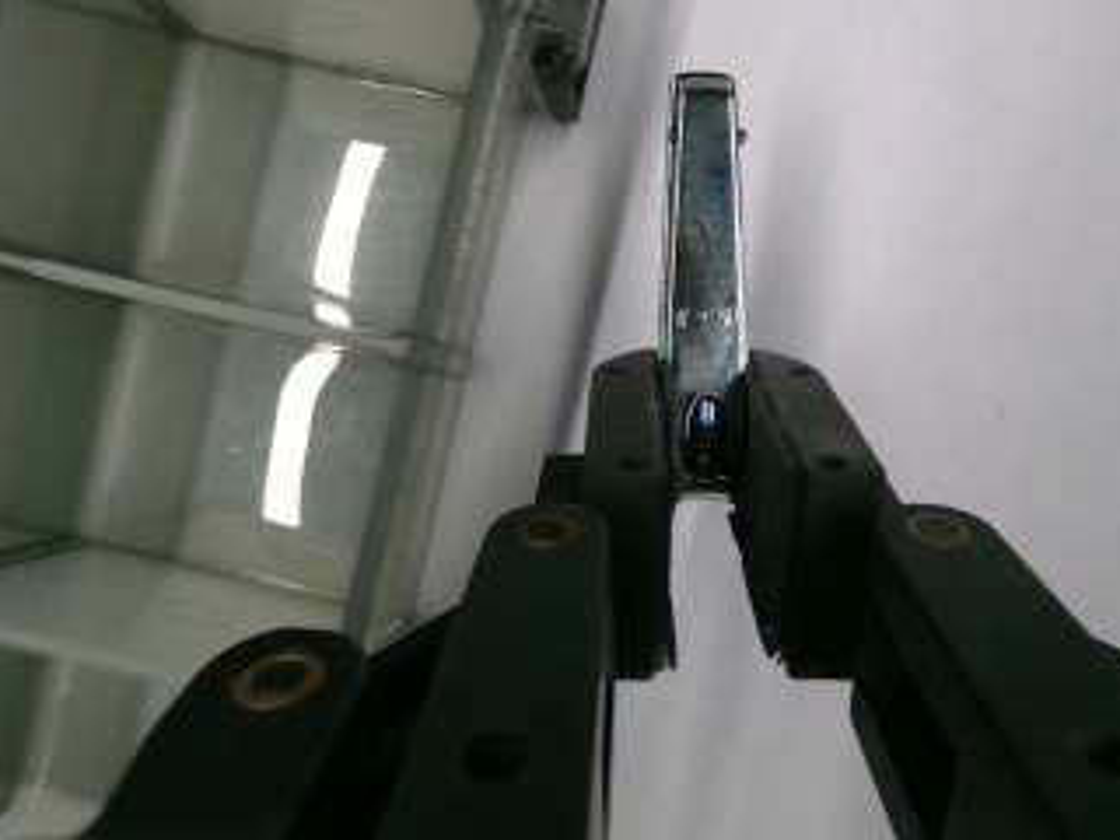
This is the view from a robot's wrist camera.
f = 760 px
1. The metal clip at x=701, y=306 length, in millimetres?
49 mm.
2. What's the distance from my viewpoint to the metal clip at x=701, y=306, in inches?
3.5 in.
